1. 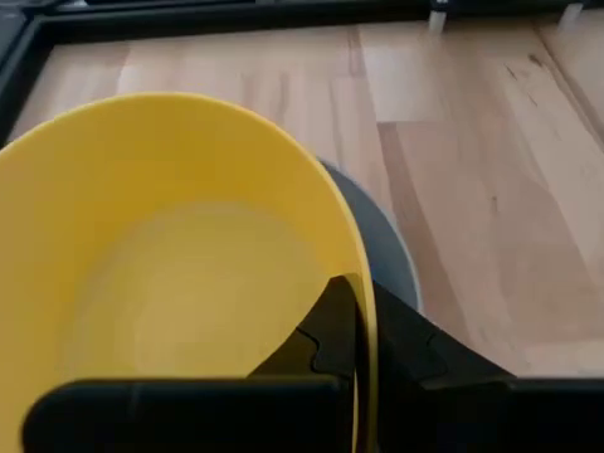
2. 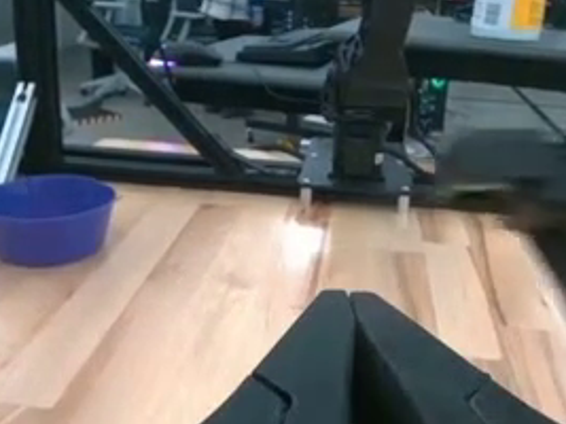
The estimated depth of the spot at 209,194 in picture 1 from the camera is 14.1 centimetres.
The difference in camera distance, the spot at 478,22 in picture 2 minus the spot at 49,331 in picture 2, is 60.8 centimetres.
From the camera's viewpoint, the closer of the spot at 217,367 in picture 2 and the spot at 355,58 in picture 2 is the spot at 217,367 in picture 2.
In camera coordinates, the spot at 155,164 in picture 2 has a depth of 79.1 centimetres.
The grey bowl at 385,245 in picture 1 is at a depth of 15.4 centimetres.
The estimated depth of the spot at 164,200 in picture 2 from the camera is 73.3 centimetres.
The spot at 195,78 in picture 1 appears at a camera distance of 29.3 centimetres.
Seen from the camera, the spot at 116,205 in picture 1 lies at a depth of 13.9 centimetres.
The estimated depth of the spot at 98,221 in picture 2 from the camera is 58.5 centimetres.
